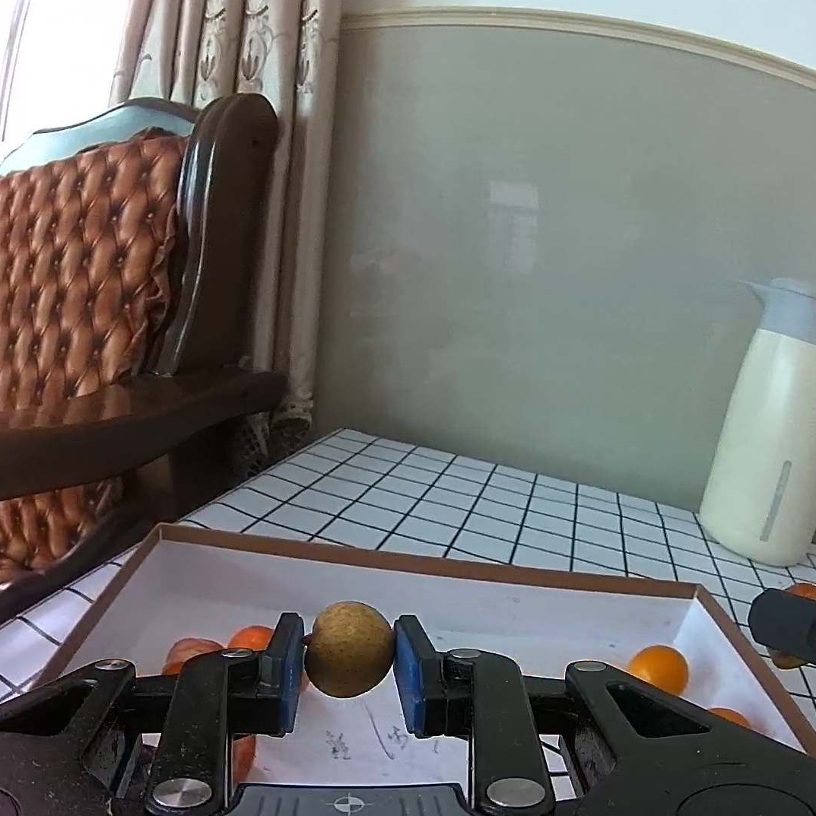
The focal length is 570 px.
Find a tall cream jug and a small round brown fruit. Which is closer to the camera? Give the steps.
Tall cream jug: pixel (778, 449), depth ~ 41.4 cm
Small round brown fruit: pixel (351, 644), depth ~ 13.1 cm
Comparison: 13.1 < 41.4
Closer to the camera: small round brown fruit
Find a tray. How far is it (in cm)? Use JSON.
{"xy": [191, 582], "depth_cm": 31.7}
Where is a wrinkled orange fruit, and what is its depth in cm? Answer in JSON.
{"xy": [660, 665], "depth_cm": 25.9}
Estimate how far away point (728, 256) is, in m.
0.490
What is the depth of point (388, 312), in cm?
67.0
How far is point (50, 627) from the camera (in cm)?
28.2
